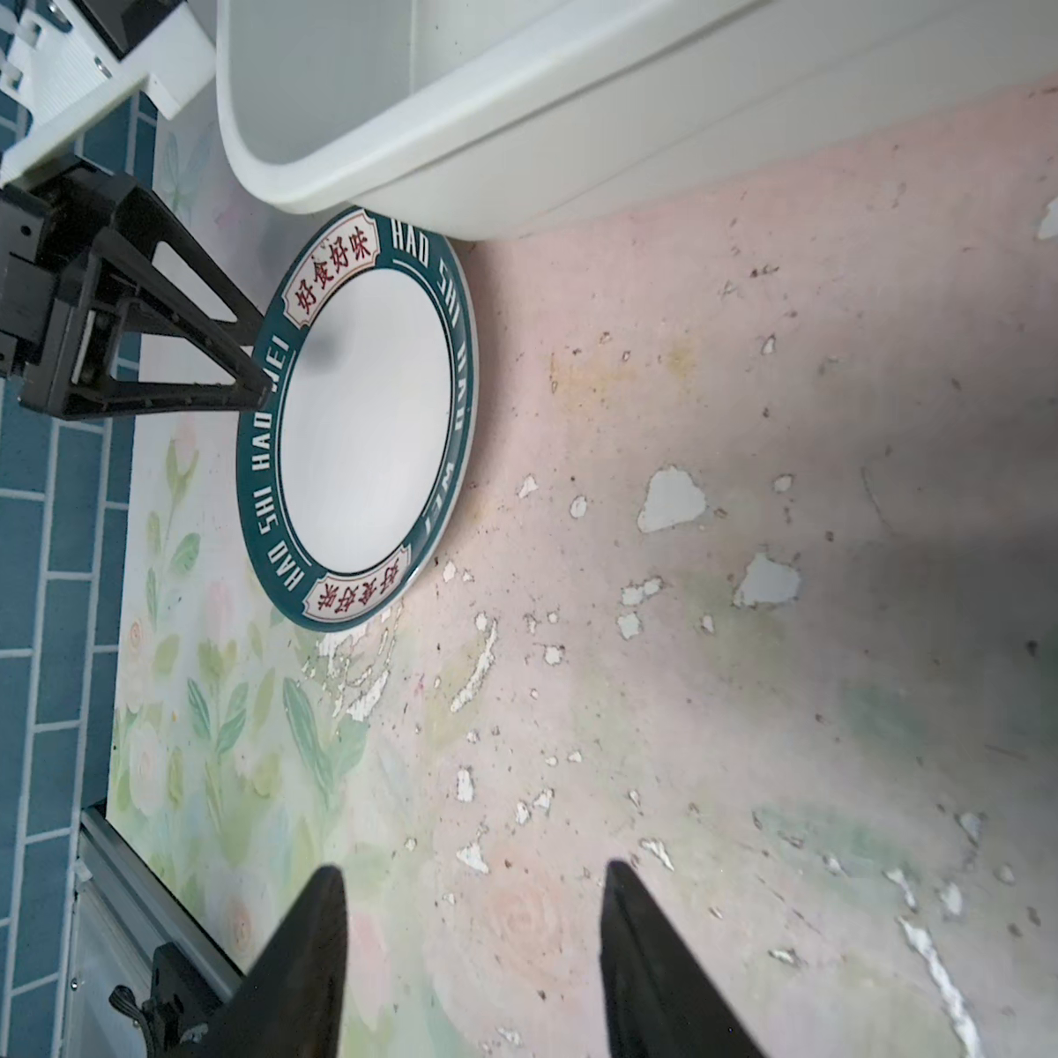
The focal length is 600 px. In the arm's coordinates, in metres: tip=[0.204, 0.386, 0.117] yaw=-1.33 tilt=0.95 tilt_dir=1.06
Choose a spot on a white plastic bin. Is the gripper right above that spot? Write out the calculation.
White plastic bin: pixel (486, 119)
Spot straight below the gripper: (720, 779)
Offset right in the image ≈ -0.001 m
Offset up in the image ≈ 0.133 m
Image right, in the arm's axes = (cos(yaw), sin(yaw)) = (cos(-1.33), sin(-1.33)) = (0.238, -0.971)
Image up, in the arm's axes = (-sin(yaw), cos(yaw)) = (0.971, 0.238)
Move = offset right · image right + offset up · image up = -0.001 · (0.238, -0.971) + 0.133 · (0.971, 0.238) = (0.129, 0.033) m
Goal = tip + move = (0.204, 0.386) + (0.129, 0.033) = (0.333, 0.419) m
Length of the move = √(0.129² + 0.033²) = 0.133 m
Lined up (within 0.02 m)? 0.133 ≥ 0.02, so no
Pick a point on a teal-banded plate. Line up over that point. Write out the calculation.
Teal-banded plate: pixel (356, 443)
Spot straight below the gripper: (720, 779)
Offset right in the image ≈ -0.161 m
Offset up in the image ≈ 0.122 m
Image right, in the arm's axes = (cos(yaw), sin(yaw)) = (cos(-1.33), sin(-1.33)) = (0.238, -0.971)
Image up, in the arm's axes = (-sin(yaw), cos(yaw)) = (0.971, 0.238)
Move = offset right · image right + offset up · image up = -0.161 · (0.238, -0.971) + 0.122 · (0.971, 0.238) = (0.080, 0.185) m
Goal = tip + move = (0.204, 0.386) + (0.080, 0.185) = (0.284, 0.571) m
Length of the move = √(0.080² + 0.185²) = 0.202 m
Lined up before moving (within 0.02 m)? 0.202 ≥ 0.02, so no
